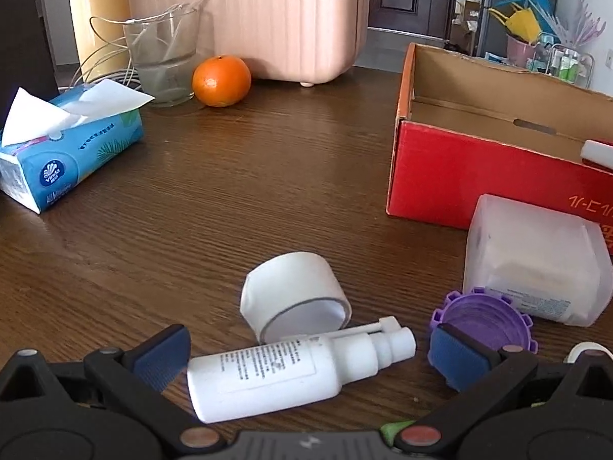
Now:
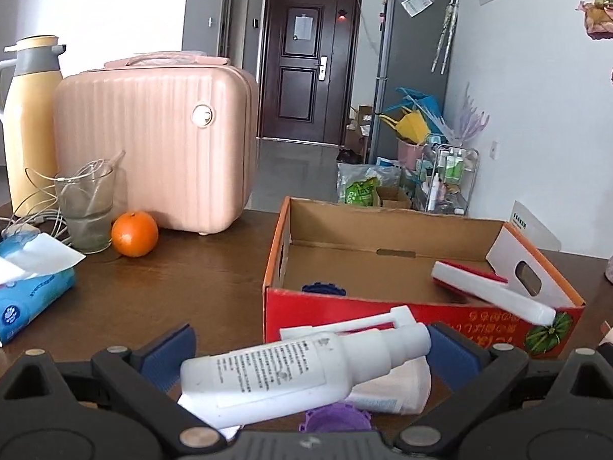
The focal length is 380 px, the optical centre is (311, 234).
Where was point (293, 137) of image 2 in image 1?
[396, 28]
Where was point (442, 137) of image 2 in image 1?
[555, 38]
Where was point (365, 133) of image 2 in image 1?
[472, 29]
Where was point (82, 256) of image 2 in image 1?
[152, 98]
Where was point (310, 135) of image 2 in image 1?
[414, 27]
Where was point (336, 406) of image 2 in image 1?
[492, 300]
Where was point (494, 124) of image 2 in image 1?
[610, 32]
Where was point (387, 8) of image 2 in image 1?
out of view
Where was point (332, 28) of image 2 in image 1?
out of view
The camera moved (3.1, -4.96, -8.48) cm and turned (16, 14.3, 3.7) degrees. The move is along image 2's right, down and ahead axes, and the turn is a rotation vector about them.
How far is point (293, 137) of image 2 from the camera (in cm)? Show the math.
Match in image 1: (396, 28)
Lens distortion: too large to triangulate
Depth by eye ≈ 471.6 cm
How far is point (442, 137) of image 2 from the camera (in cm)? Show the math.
Match in image 1: (555, 38)
Lens distortion: too large to triangulate
Depth by eye ≈ 217.6 cm
